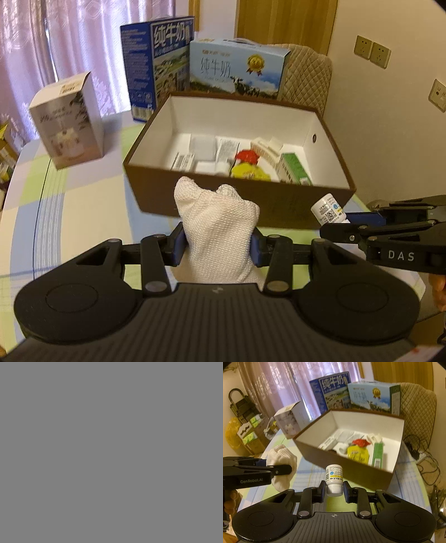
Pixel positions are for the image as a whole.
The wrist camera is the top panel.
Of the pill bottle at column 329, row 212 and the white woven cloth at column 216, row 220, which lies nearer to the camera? The white woven cloth.
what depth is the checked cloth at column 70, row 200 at Around 348 millimeters.
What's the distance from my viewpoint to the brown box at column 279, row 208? Around 297 millimeters.
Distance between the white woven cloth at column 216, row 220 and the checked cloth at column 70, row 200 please Around 379 millimeters.
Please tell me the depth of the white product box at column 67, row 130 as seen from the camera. Around 348 millimeters.
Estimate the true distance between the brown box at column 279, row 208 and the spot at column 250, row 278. Around 187 millimeters.
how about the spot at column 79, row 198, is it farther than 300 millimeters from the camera Yes.
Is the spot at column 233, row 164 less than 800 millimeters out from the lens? Yes.
